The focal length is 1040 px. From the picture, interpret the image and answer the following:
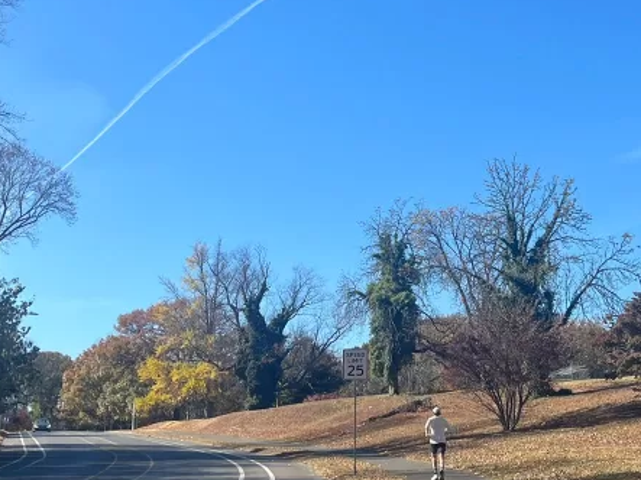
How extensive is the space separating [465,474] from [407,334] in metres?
37.0

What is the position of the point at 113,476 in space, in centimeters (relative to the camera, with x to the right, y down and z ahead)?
(-573, 662, 3116)

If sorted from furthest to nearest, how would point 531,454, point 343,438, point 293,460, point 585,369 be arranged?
point 585,369 > point 343,438 > point 293,460 > point 531,454

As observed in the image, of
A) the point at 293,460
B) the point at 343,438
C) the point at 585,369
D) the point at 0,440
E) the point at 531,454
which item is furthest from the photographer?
the point at 0,440

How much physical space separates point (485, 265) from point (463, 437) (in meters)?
16.3

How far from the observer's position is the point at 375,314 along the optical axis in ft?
204

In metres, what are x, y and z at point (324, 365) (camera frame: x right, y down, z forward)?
(0.51, 9.25, 79.47)

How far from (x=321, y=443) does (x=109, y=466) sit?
13723 mm

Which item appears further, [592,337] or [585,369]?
[585,369]

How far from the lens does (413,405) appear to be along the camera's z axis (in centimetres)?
5346

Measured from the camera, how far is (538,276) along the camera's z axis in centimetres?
4998

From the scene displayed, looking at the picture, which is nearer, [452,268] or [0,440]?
[452,268]

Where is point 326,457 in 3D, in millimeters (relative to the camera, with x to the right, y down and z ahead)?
(293, 7303, 36228)

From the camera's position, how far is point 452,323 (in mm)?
48639

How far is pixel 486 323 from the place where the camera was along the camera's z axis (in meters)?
37.7

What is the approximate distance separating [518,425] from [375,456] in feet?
21.7

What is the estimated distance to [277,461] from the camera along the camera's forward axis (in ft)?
121

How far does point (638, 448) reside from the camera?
26082mm

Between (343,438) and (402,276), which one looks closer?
(343,438)

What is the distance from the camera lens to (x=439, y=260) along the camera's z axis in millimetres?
55523

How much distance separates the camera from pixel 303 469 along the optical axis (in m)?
31.5

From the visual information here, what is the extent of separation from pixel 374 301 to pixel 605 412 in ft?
88.9

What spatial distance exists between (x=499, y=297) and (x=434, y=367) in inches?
742
